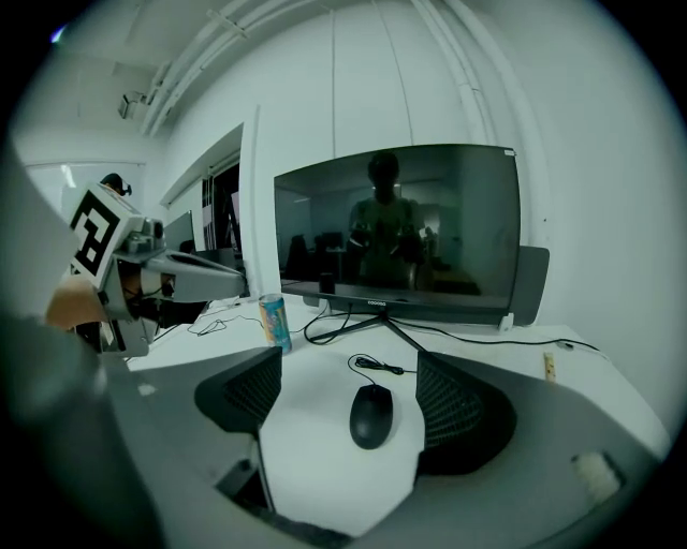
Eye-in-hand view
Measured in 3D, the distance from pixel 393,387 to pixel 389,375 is 3.0 cm.
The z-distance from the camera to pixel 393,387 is 25.8 cm.
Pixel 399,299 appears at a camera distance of 35.9 cm.
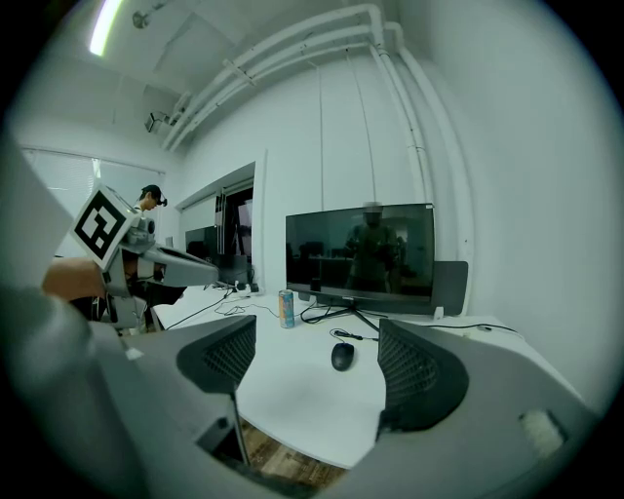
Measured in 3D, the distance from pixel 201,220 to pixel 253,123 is 143.2 cm.
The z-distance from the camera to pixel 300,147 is 91.2 cm.
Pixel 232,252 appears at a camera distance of 157.1 cm.
